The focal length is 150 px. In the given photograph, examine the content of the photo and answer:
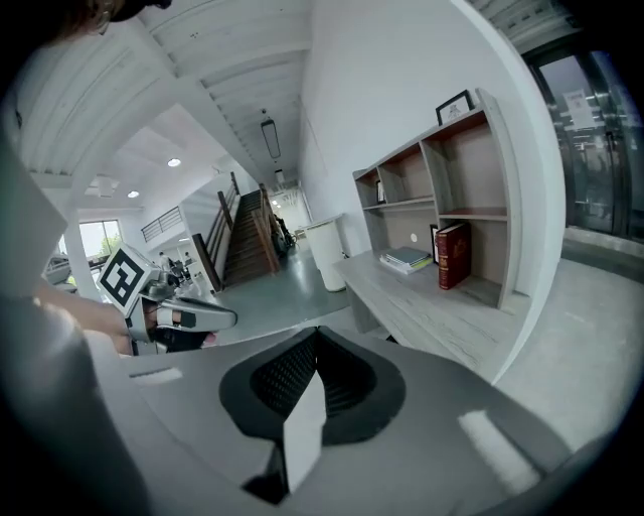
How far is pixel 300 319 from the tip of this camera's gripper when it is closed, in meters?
1.359

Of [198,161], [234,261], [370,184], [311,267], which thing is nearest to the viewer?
[370,184]

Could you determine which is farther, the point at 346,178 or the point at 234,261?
the point at 234,261

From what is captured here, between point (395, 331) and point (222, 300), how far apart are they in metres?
2.763

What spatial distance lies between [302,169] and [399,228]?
3.185 m

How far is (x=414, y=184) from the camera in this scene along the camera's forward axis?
25.87 inches

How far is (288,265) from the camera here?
121.52 inches

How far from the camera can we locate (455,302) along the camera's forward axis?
1.369ft

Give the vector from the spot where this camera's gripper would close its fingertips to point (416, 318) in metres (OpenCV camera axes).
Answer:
(0.329, 0.162, 0.334)

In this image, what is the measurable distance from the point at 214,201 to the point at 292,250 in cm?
266.0

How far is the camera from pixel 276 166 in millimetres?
3585

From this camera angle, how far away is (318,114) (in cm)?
132.8

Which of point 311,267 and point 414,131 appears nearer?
point 414,131

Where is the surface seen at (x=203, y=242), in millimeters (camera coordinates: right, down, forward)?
(-2399, -264, 2657)

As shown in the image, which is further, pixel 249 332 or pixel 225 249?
pixel 225 249

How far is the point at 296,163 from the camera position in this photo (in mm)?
3734

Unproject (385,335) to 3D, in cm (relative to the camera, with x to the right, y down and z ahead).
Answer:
(56.5, 69.2, 116.8)

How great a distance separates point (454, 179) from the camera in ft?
1.419

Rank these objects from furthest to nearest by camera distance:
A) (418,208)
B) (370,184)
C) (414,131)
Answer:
(370,184) > (418,208) > (414,131)

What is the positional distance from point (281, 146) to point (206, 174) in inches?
140.33

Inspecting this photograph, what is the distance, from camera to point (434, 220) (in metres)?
0.627

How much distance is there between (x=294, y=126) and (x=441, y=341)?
3211mm

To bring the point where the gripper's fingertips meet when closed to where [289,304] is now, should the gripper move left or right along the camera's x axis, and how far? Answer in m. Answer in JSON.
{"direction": "left", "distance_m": 0.349}

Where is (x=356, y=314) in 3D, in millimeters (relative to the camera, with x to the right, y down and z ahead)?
(305, 507, 1220)

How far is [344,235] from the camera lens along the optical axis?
6.944 ft

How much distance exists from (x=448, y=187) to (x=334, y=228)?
1.118 m

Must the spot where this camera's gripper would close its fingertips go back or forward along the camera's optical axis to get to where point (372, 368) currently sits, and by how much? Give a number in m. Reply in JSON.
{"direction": "back", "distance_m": 0.049}
